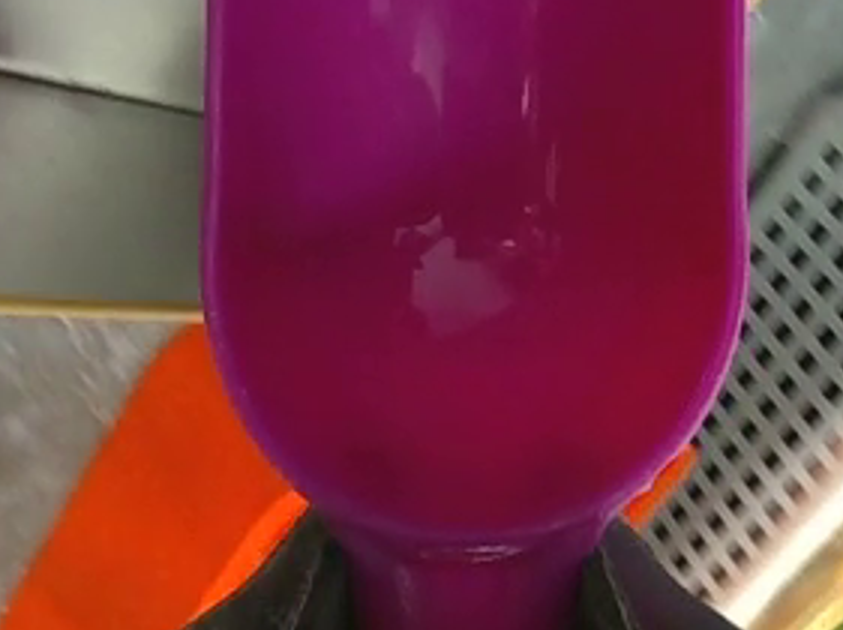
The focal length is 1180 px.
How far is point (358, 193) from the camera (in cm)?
11.4
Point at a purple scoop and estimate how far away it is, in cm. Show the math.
Location: (475, 10)
Endpoints: (217, 348), (727, 348)
Apparent span = 727 - 217 = 510 px
Actual span ≈ 4.9 cm
Depth = focal length · actual span / apparent span = 1180 · 4.9 / 510 = 11.3 cm
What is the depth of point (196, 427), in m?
0.263
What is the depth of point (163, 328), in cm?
26.5
